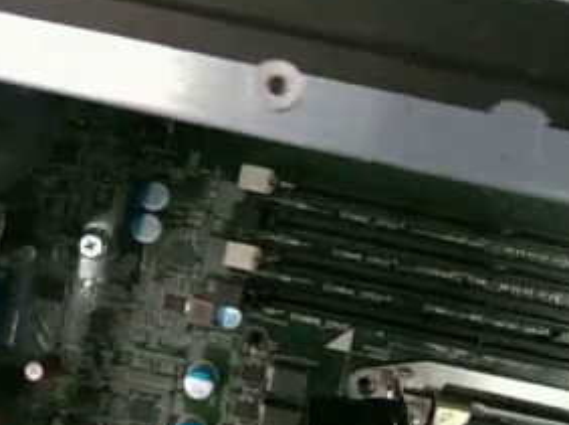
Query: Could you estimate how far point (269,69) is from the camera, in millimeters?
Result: 74 mm.
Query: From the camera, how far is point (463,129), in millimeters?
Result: 75 mm.
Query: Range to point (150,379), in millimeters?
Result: 227 mm.
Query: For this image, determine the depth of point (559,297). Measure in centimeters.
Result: 22.3 cm.
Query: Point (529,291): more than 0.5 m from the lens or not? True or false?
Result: False.
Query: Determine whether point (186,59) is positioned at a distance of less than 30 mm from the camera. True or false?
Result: False.
